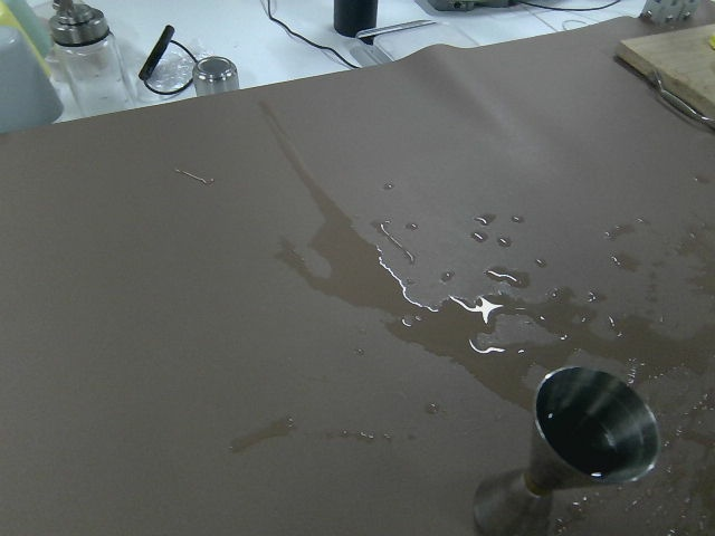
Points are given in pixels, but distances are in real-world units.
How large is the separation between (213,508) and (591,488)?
0.693 feet

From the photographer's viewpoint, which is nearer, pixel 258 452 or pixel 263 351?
pixel 258 452

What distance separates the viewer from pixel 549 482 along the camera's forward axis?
22.1 centimetres

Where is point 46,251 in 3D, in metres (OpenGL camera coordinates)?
(-0.233, 0.014, -0.388)

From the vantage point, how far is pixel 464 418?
31.9cm

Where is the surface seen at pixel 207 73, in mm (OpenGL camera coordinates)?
(-190, 249, -653)

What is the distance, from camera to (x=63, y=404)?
1.026 ft

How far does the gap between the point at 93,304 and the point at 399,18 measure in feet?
2.43

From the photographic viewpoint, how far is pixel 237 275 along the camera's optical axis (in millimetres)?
382

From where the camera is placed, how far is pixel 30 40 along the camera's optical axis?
0.56 meters

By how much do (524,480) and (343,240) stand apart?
0.727 feet

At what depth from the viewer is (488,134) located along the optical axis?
506 mm

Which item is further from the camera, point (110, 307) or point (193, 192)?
point (193, 192)

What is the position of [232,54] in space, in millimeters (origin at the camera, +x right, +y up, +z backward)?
(-189, 328, -784)

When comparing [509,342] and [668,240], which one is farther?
[668,240]

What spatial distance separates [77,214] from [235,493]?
26.2 centimetres

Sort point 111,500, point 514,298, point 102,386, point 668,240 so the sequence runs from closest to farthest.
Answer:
point 111,500, point 102,386, point 514,298, point 668,240

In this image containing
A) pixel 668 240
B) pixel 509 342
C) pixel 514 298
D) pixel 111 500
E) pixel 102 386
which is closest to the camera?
pixel 111 500

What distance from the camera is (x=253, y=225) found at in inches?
16.32

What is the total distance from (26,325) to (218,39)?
24.03 inches

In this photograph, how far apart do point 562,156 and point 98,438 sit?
442 millimetres

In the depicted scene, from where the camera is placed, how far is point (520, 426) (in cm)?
31.7

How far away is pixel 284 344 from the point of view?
0.35 meters
